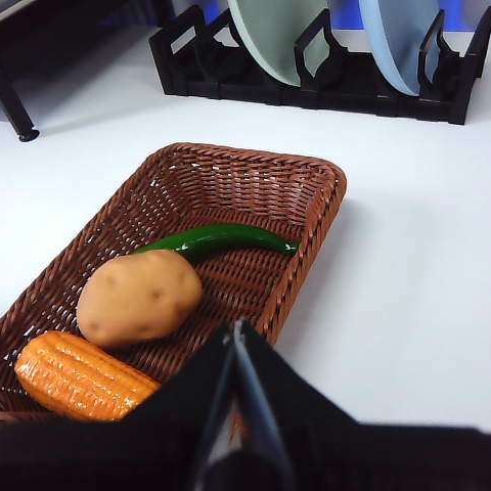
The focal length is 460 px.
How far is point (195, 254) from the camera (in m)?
0.386
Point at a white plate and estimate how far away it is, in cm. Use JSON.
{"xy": [269, 25], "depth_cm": 55.2}
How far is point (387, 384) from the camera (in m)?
0.318
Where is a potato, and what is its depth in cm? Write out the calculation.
Position in the image: (141, 296)
Edges: (77, 313), (200, 281)
Apparent span = √((200 - 77)² + (313 - 281)²) = 127 px
Actual span ≈ 8.7 cm
Distance from the camera = focal length × actual span / apparent span = 460 × 8.7 / 127 = 31.5 cm
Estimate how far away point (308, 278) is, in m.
0.392
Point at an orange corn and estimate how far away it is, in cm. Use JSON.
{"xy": [71, 377], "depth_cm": 29.3}
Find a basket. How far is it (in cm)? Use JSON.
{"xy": [189, 184], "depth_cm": 45.4}
